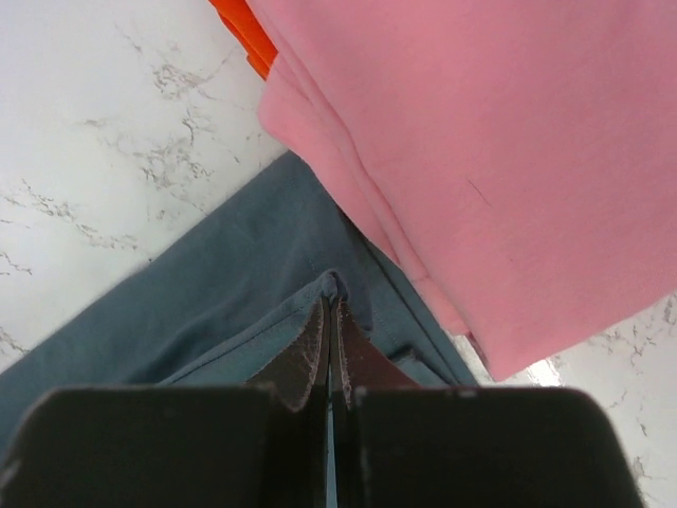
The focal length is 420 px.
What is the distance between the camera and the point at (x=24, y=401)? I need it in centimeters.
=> 26.4 cm.
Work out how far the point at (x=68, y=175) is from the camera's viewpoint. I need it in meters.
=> About 0.240 m from the camera.
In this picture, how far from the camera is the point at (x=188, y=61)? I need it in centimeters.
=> 21.9 cm, roughly.
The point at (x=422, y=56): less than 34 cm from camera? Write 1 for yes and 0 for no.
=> 1
